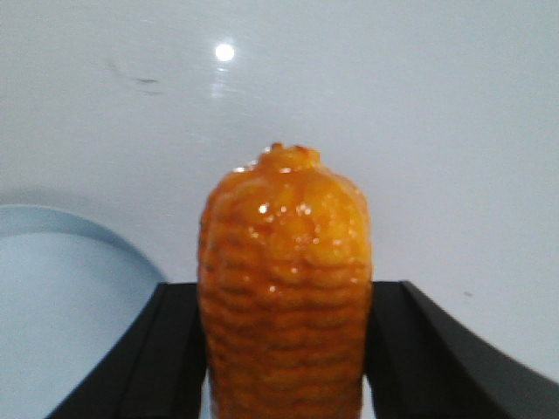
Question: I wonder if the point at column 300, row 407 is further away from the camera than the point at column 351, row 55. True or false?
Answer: False

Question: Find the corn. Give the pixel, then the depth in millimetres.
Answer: column 284, row 262, 89mm

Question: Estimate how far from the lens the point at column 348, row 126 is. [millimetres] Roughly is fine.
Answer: 240mm

